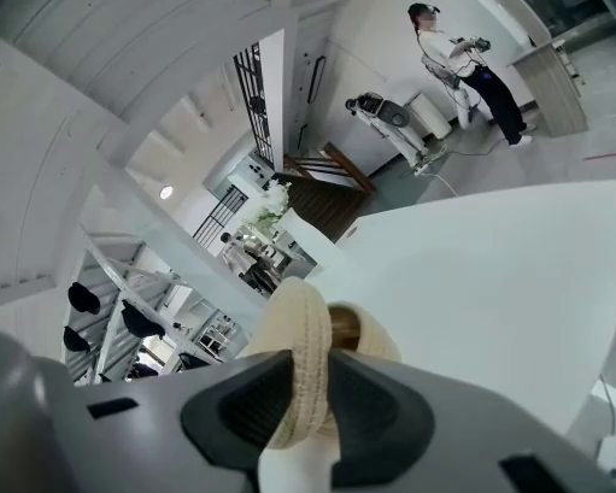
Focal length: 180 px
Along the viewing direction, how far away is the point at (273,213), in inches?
21.8 in
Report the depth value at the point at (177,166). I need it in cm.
541.7 cm
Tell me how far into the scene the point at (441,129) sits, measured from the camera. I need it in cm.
195.9 cm
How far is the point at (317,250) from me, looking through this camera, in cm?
61.5 cm
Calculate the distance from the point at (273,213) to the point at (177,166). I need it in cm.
714.0 cm
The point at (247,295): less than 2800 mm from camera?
Yes
